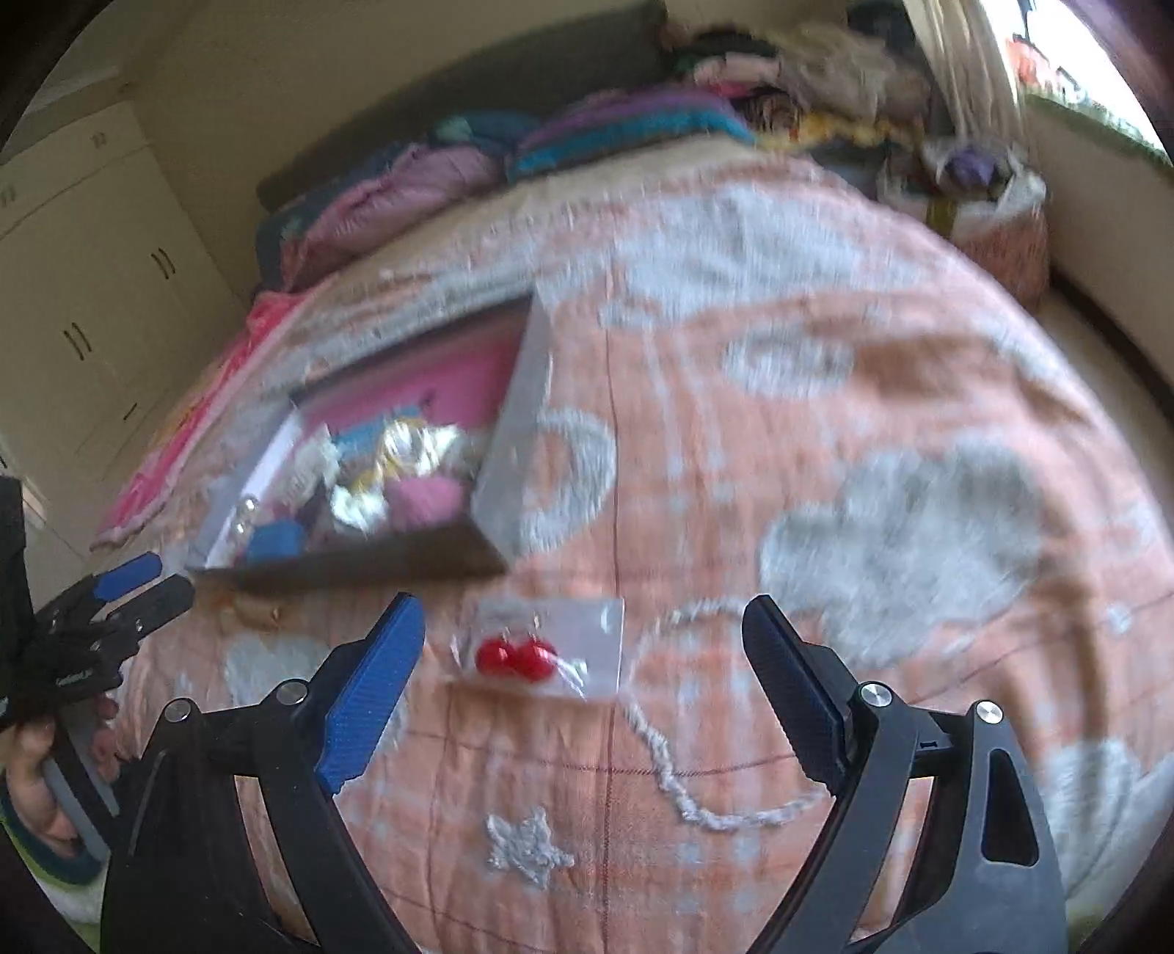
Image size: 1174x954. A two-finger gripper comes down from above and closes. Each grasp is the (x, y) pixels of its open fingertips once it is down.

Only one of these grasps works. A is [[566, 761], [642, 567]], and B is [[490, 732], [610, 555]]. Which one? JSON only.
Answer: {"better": "B", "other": "slips"}

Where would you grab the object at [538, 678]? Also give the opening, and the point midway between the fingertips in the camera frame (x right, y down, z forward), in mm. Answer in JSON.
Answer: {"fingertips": [[508, 737], [584, 556]], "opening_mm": 83, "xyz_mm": [-14, 65, 173]}

